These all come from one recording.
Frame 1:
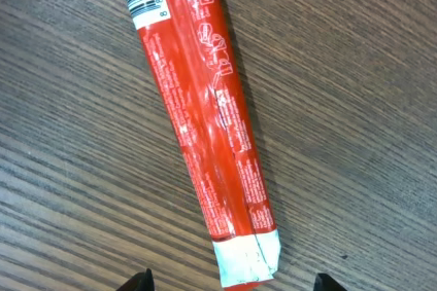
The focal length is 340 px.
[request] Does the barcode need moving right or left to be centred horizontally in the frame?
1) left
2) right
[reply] 2
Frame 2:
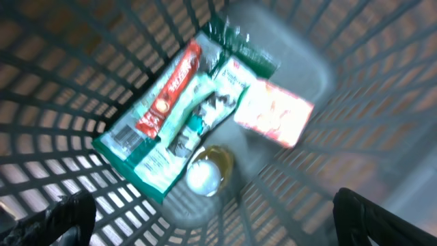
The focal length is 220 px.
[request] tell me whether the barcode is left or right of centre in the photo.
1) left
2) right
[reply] 1
